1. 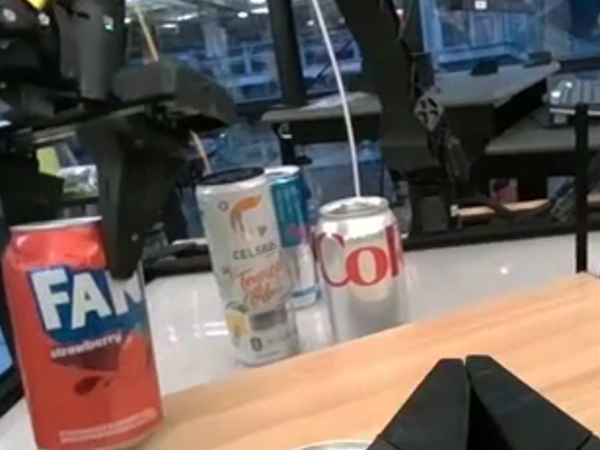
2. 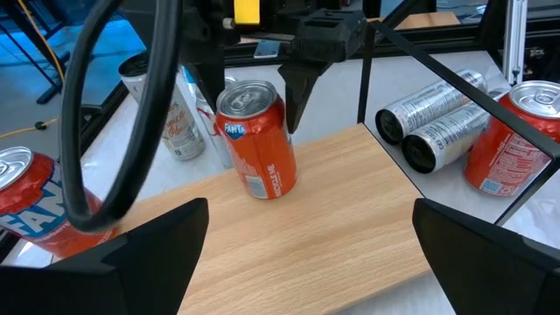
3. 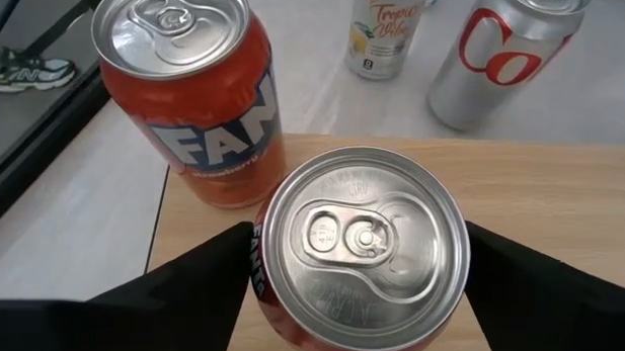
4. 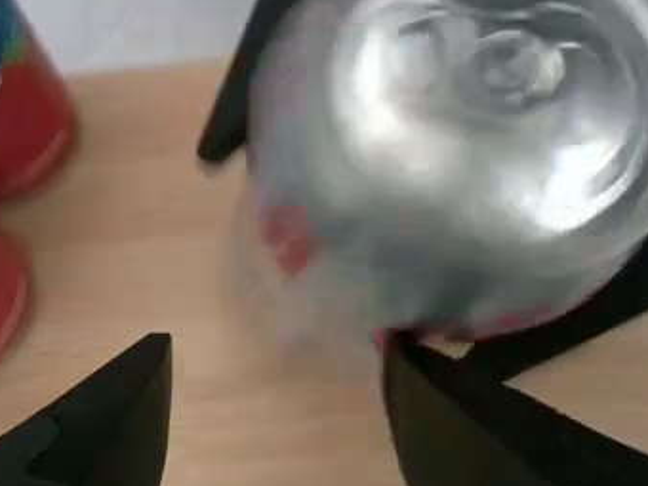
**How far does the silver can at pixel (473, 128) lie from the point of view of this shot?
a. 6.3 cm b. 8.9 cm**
b

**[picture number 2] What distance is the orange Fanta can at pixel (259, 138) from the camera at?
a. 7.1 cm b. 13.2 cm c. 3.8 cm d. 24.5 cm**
d

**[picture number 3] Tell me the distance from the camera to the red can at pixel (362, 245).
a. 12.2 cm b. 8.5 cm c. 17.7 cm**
b

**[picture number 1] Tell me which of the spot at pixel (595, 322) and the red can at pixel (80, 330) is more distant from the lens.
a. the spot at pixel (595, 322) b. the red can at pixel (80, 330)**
a

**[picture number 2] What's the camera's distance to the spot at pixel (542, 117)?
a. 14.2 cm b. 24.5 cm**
b

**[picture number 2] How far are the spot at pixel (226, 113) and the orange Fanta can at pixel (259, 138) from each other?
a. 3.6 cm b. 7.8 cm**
a

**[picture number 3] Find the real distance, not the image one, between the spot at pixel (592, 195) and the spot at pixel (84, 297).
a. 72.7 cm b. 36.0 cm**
b

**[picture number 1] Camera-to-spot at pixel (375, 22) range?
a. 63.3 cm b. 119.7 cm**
a

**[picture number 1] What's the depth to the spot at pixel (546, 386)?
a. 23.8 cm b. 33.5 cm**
b

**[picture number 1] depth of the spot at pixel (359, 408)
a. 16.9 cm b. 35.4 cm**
b

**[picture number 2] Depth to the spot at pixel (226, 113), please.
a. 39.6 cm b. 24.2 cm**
b

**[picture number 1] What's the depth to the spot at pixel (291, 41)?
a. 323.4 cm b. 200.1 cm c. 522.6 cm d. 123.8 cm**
d

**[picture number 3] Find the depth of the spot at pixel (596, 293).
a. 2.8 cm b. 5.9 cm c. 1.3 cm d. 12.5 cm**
b

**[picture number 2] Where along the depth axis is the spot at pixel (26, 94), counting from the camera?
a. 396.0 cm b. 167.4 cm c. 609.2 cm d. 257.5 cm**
d

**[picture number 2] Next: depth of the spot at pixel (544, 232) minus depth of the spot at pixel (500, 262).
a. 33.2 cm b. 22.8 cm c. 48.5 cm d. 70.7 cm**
b

